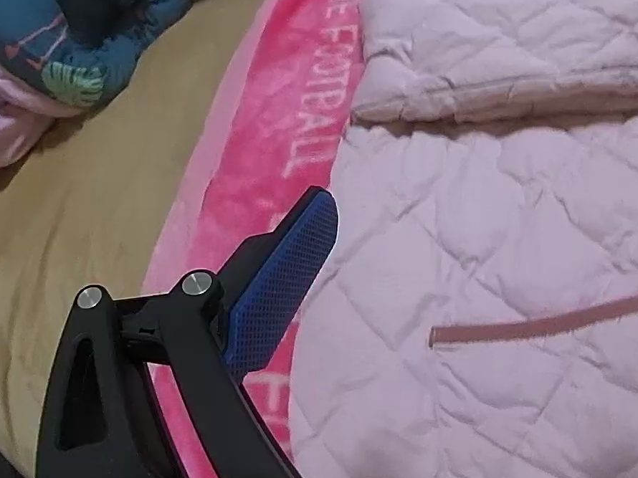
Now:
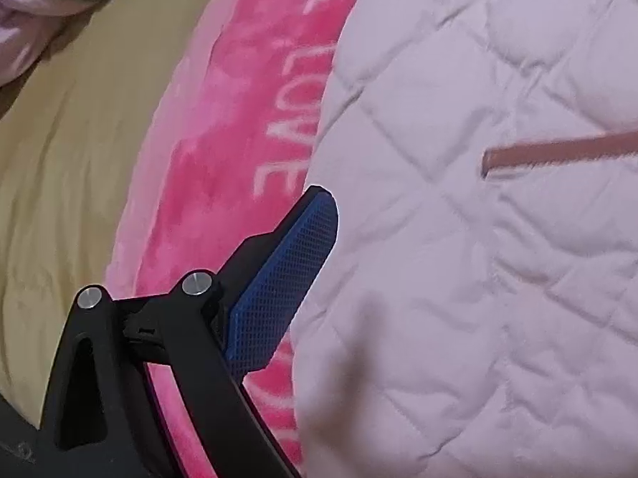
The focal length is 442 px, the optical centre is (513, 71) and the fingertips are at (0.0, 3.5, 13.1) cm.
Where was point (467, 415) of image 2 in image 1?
out of view
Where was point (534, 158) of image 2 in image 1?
[467, 336]
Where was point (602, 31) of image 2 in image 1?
[527, 230]
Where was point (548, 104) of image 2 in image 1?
[481, 293]
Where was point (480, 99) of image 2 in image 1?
[429, 287]
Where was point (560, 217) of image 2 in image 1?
[484, 380]
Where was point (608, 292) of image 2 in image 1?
[515, 432]
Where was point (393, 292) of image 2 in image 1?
[368, 425]
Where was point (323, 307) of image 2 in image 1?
[315, 430]
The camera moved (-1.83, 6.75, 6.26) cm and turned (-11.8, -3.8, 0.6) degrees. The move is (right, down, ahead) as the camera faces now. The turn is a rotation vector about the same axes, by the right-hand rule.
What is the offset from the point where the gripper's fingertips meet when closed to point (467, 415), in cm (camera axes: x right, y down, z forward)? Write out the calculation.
Same point in image 1: out of view, so can't triangulate
Depth by eye ≈ 12.0 cm
Right of the camera ≈ -1.6 cm
Down from the camera ≈ 12.1 cm
From the fingertips = (right, down, depth) - fingertips = (-1.6, 12.1, 12.0) - (0.0, 3.5, 13.1) = (-1.6, 8.6, -1.1) cm
Between the fingers? no
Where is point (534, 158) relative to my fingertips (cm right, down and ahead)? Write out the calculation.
Same point in image 1: (467, 336)
Lens distortion: too large to triangulate
Depth by eye ≈ 18.5 cm
Right of the camera = (x - centre x) · depth / focal length = (534 - 513) · 18.5 / 442 = 0.9 cm
Down from the camera = (y - centre y) · depth / focal length = (158 - 71) · 18.5 / 442 = 3.6 cm
From the fingertips = (right, down, depth) - fingertips = (0.9, 3.6, 18.5) - (0.0, 3.5, 13.1) = (0.9, 0.1, 5.4) cm
Between the fingers? no
